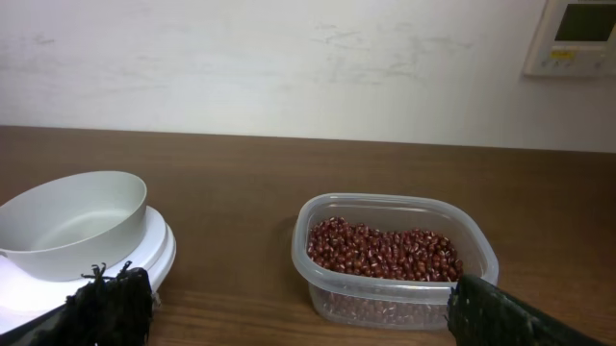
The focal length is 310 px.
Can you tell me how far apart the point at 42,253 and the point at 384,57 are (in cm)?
52.6

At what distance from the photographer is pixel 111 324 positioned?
0.246ft

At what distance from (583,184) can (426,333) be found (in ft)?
1.37

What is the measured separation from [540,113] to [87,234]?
2.343ft

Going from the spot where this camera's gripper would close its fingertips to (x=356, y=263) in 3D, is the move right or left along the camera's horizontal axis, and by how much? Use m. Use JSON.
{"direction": "right", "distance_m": 0.043}

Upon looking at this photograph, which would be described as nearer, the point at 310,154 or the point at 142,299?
the point at 142,299

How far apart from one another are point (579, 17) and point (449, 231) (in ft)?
1.45

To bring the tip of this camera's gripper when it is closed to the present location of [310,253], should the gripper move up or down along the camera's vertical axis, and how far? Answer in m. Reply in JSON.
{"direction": "down", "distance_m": 0.035}

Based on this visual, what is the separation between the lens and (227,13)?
0.53m

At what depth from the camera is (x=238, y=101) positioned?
60.5 centimetres

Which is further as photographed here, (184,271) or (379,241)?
(184,271)

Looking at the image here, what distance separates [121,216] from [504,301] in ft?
1.14

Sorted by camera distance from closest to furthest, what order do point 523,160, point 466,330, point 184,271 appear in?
point 466,330 → point 184,271 → point 523,160

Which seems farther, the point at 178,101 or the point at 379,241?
the point at 178,101

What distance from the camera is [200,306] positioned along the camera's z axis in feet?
0.94

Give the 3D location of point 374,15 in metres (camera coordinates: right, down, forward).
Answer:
(0.115, -0.259, 0.513)

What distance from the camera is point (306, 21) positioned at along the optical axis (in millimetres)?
527

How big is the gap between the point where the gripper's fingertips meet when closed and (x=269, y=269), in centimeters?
24.2

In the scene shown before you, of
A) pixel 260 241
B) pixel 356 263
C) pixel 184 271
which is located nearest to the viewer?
pixel 356 263

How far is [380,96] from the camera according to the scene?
57.6 centimetres

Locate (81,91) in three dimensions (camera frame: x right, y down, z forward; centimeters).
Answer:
(-45.0, -16.2, 62.2)

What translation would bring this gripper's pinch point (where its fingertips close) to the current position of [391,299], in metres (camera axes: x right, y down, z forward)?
(0.061, 0.054, 0.124)

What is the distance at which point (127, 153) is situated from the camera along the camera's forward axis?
1.836 feet

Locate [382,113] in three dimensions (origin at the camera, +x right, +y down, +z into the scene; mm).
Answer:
(146, -111, 592)

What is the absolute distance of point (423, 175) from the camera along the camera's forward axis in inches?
19.83

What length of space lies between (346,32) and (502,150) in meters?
0.37

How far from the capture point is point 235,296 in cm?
29.5
